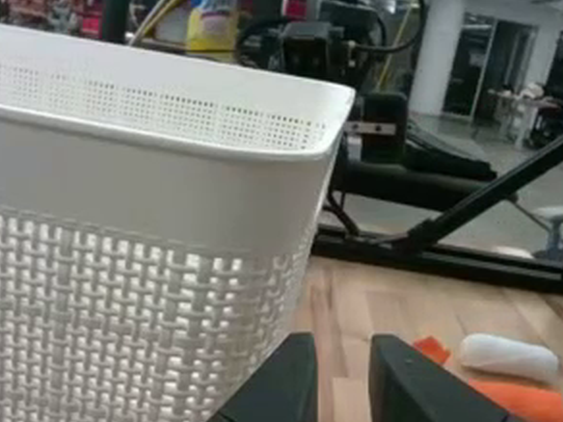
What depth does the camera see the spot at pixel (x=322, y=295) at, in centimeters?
72.6 centimeters.
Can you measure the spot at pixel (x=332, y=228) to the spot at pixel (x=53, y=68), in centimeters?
Looks like 55.5 centimeters.
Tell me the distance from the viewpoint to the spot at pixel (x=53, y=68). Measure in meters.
0.422 meters or so.
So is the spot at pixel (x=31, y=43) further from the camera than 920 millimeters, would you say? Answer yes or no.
No.
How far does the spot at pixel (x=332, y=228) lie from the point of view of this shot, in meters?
Roughly 0.915 meters.
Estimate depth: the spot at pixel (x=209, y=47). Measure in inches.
About 58.5 inches.
